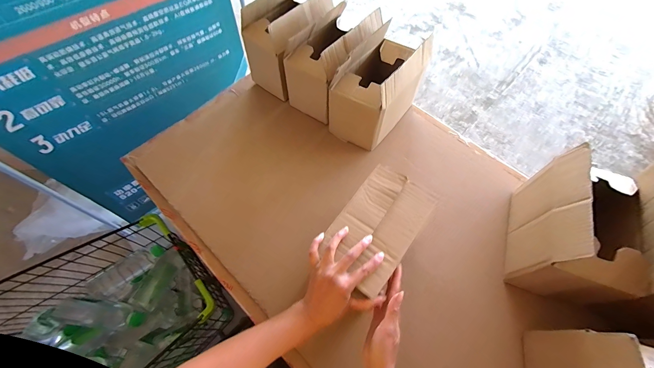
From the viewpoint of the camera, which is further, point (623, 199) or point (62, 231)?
point (62, 231)

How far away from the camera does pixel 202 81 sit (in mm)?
1056

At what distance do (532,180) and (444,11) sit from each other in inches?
87.79

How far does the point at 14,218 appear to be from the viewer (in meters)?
1.489

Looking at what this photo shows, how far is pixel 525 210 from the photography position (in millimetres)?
597

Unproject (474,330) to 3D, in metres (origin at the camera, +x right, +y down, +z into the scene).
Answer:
(0.305, 0.304, 0.577)

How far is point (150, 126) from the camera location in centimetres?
103.6

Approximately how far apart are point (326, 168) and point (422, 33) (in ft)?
6.353

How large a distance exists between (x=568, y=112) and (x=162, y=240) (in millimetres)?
2391

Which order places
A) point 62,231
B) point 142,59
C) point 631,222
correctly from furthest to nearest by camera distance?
point 62,231
point 142,59
point 631,222

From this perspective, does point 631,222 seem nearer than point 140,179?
Yes

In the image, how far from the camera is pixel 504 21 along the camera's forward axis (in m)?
2.215

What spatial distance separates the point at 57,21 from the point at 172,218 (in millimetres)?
580

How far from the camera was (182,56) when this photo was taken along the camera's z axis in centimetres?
94.3

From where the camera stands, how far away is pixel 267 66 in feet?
2.764

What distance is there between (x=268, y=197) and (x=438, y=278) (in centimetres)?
45.1

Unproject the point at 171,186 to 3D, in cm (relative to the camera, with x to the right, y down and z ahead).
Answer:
(-37.3, 0.6, 66.7)

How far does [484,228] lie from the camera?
25.71 inches

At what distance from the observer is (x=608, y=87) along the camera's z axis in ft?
6.304

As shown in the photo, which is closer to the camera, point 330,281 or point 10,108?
point 330,281

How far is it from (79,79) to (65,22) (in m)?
0.153

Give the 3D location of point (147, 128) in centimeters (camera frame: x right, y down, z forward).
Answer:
(-66.6, -20.8, 103.5)

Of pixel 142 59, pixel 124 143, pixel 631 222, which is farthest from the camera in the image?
pixel 124 143
